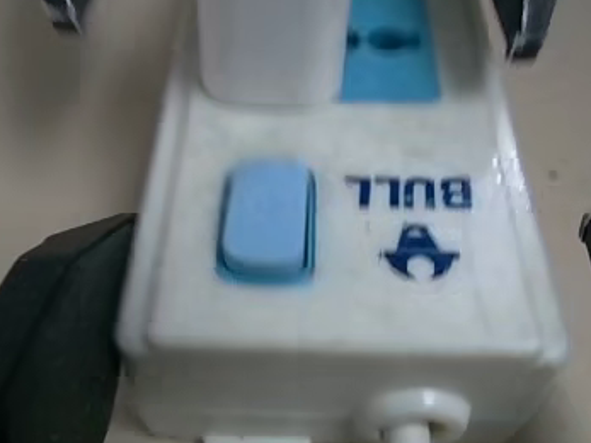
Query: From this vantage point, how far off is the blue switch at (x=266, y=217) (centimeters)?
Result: 8.9 centimeters
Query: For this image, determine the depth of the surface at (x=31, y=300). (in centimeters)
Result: 8.0 centimeters
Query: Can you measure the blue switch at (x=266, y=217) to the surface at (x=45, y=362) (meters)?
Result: 0.032 meters
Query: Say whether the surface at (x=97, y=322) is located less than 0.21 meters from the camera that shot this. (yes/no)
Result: yes
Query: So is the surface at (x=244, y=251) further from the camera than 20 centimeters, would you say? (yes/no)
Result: no
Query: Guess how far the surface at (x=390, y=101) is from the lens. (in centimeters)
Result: 10.7 centimeters
